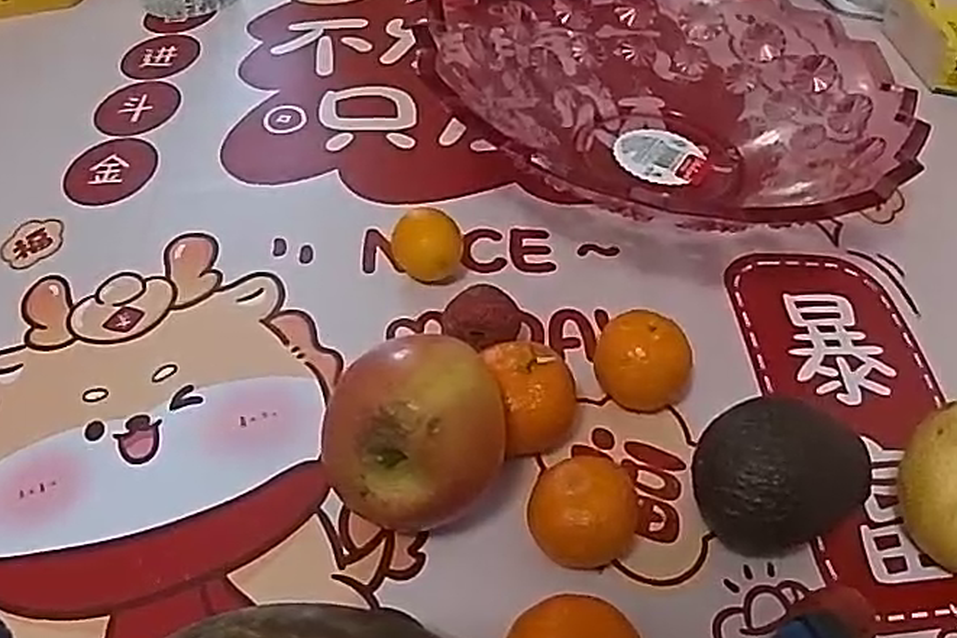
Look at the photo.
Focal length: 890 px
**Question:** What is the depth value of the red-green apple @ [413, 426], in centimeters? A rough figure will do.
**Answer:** Looks like 28 cm.

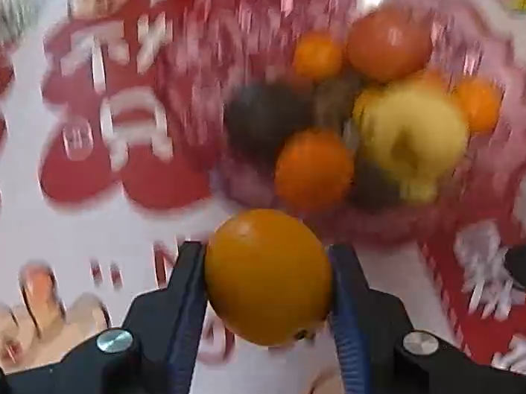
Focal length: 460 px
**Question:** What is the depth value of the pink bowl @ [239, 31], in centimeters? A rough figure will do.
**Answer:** Looks like 37 cm.

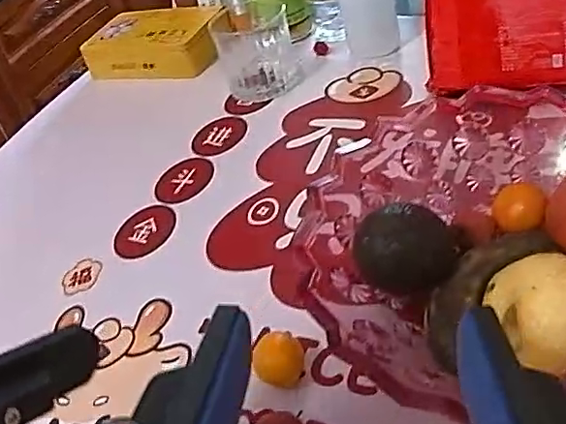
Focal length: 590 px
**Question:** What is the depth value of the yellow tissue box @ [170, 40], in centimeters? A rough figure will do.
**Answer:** Looks like 67 cm.

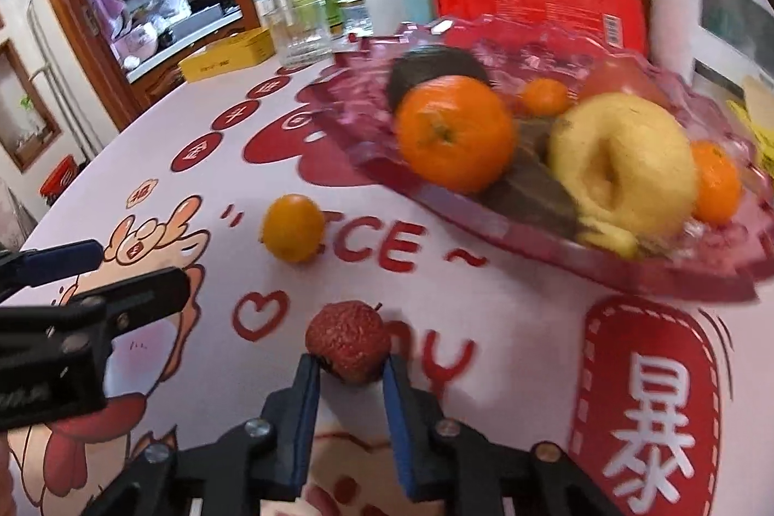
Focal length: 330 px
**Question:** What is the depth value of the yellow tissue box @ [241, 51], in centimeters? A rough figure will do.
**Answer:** Looks like 42 cm.

